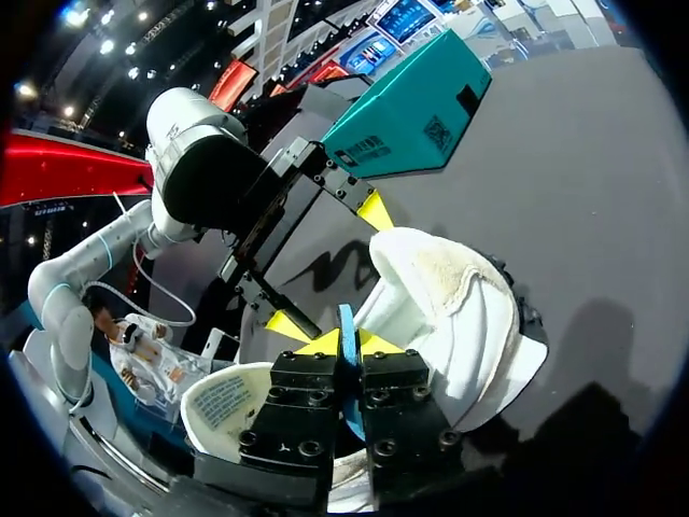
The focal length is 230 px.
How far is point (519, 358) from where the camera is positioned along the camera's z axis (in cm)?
8.9

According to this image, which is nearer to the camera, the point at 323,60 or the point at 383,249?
the point at 383,249

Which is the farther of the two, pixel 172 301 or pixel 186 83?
pixel 186 83

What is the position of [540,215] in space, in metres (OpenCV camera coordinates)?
(0.165, -0.028, 0.141)

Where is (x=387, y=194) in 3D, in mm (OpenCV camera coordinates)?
(73, -99, 404)

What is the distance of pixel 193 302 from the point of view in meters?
2.136

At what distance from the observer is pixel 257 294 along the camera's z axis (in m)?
0.166

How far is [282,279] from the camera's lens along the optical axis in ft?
2.080

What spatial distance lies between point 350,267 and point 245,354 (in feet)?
1.379

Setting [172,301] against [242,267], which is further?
[172,301]

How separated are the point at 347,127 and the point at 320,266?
0.898ft

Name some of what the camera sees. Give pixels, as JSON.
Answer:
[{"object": "insole", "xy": [347, 333]}]

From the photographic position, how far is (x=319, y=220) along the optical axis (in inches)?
26.27

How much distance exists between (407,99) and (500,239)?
8.63 inches

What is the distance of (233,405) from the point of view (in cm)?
8.4

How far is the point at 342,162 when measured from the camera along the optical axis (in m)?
0.539

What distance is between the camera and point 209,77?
428.4 cm

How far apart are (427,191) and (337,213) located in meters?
0.297
